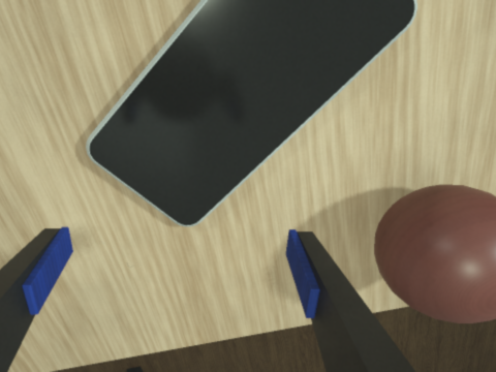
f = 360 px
How far left or right of the fingertips is the phone at (x=236, y=94)?
(A) right by 2.2cm
(B) left by 2.2cm
=> A
How far left or right of the fingertips is the ball at (x=456, y=253)?
(A) right by 11.3cm
(B) left by 11.3cm
=> A
How far left or right of the fingertips is pixel (x=303, y=124)?
(A) left by 5.5cm
(B) right by 5.5cm
=> B
